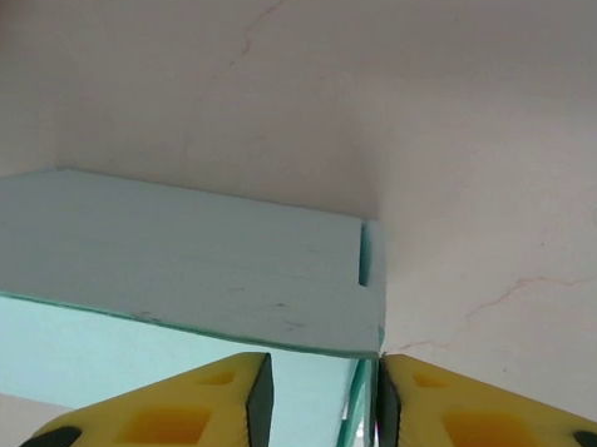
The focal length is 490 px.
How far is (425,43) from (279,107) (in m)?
0.071

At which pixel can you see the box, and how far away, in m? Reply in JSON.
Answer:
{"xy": [169, 266], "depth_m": 0.133}

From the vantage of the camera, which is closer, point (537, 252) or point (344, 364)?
point (344, 364)

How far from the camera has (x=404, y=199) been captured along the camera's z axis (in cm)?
22.2

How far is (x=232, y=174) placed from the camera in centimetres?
22.9

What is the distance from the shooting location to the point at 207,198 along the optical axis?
22.0cm

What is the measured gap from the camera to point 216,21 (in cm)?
22.2

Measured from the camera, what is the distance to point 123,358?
119 millimetres

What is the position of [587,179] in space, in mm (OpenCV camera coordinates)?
(128, -19, 211)

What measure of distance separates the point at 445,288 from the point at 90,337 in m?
0.157

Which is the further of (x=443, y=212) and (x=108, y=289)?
(x=443, y=212)

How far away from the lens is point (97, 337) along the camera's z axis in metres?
0.117

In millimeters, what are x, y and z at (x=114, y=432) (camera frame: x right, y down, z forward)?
(-24, 27, 66)

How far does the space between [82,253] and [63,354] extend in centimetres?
2.7

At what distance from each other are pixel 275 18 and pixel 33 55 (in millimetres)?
117

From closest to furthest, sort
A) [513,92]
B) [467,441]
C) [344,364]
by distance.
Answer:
[467,441] → [344,364] → [513,92]

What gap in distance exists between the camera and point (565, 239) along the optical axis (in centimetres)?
21.5

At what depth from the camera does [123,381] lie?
0.123 metres
